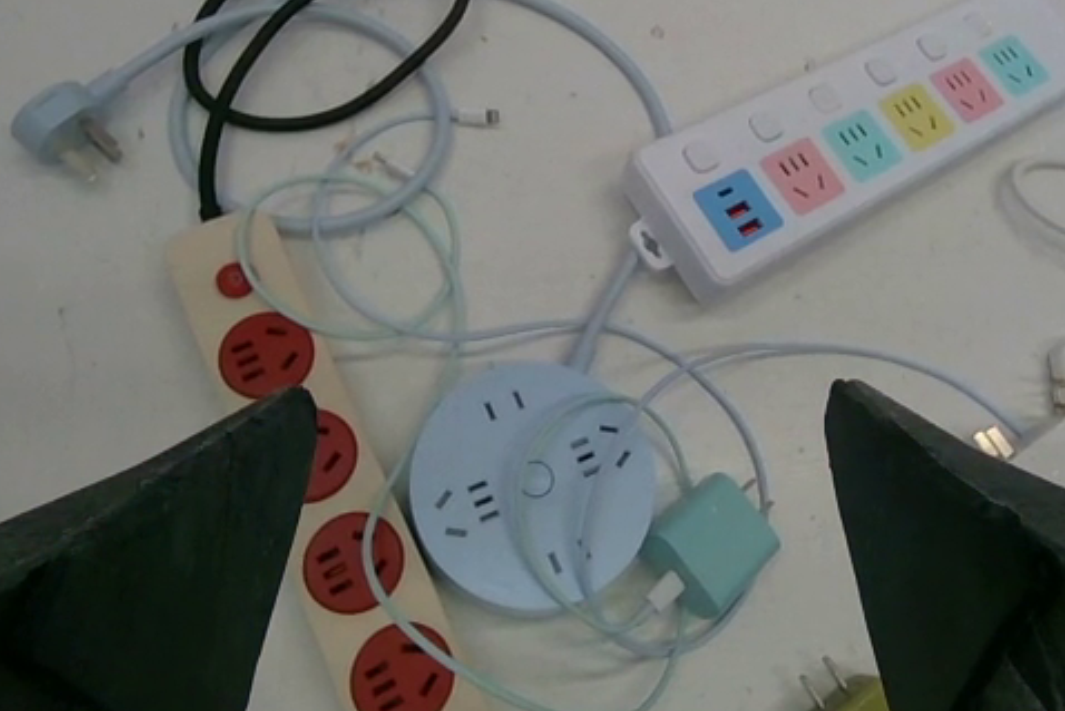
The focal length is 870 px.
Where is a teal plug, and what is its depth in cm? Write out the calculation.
Location: (711, 536)
Endpoints: (674, 506), (749, 585)
Span in pixels = sqrt((749 - 674)^2 + (585 - 506)^2) = 109 px
Physical span: about 4.4 cm
Distance = focal length * physical span / span in pixels = 870 * 4.4 / 109 = 35.1 cm
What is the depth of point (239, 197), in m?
0.401
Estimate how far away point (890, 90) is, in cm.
45.9
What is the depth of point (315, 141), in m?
0.420
